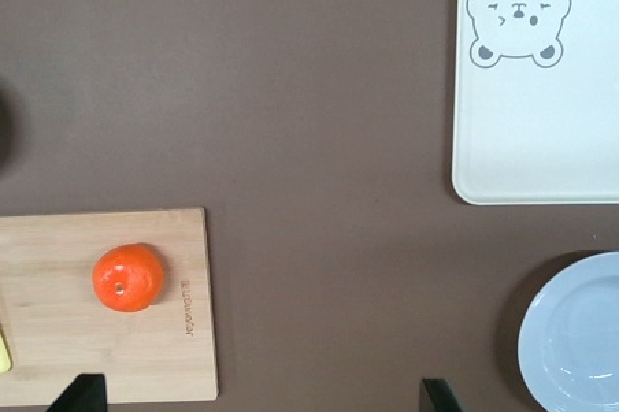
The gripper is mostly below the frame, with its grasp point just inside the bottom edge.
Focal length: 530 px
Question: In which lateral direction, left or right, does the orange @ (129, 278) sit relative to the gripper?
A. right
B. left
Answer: B.

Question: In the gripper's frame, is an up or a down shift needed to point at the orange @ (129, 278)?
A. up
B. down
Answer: B.

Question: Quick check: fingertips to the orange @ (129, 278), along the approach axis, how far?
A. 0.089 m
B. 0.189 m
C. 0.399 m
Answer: C.

